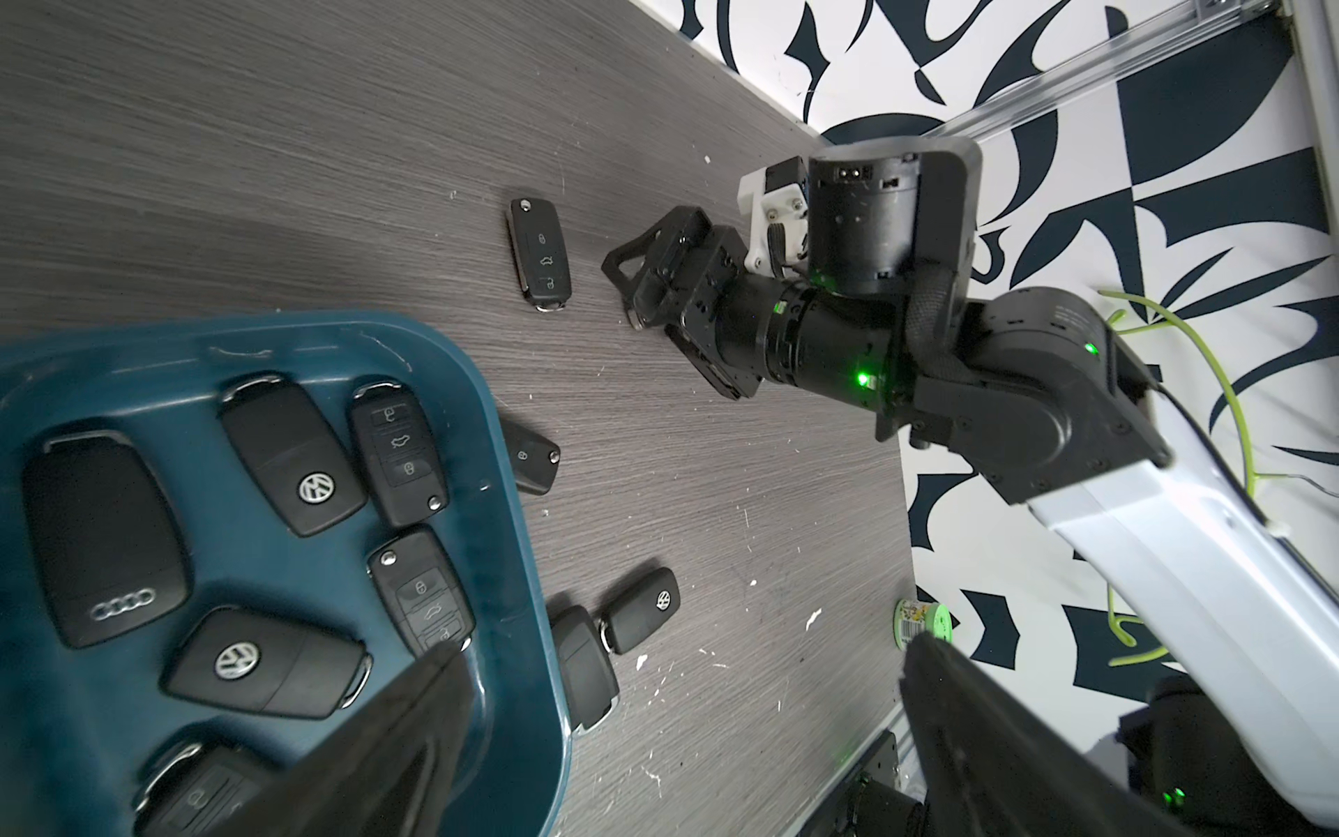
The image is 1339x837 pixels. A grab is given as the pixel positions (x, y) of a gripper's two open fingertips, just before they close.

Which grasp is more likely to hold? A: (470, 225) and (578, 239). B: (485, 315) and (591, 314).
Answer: A

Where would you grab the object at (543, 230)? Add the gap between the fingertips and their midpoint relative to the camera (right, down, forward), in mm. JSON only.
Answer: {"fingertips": [[487, 250], [566, 229]], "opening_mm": 66, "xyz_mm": [-102, -105, 318]}

